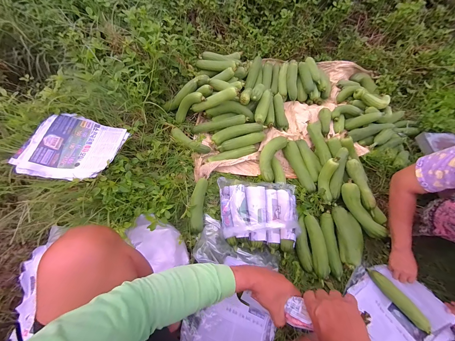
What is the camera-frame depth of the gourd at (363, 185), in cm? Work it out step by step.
Opposite edges: (349, 158), (373, 209)
Physical size across the view ≈ 24.1 cm
Size in pixels = √((373 - 349)² + (209 - 158)²) = 56 px
Focal length ≈ 210 px
Distance from the camera = focal length · physical size / size in pixels = 210 · 24.1 / 56 = 90.4 cm
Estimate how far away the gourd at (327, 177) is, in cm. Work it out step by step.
Opposite edges: (334, 158), (326, 203)
Physical size across the view ≈ 20.0 cm
Size in pixels = √((334 - 326)² + (203 - 158)²) = 46 px
Distance from the camera = focal length · physical size / size in pixels = 210 · 20.0 / 46 = 91.3 cm
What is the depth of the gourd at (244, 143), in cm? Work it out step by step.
Opposite edges: (217, 147), (265, 135)
Physical size across the view ≈ 23.7 cm
Size in pixels = √((265 - 217)² + (147 - 135)²) = 49 px
Distance from the camera = focal length · physical size / size in pixels = 210 · 23.7 / 49 = 101.6 cm
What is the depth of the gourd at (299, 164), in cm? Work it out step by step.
Opposite edges: (287, 142), (310, 192)
Physical size across the view ≈ 25.6 cm
Size in pixels = √((310 - 287)² + (192 - 142)²) = 55 px
Distance from the camera = focal length · physical size / size in pixels = 210 · 25.6 / 55 = 97.7 cm
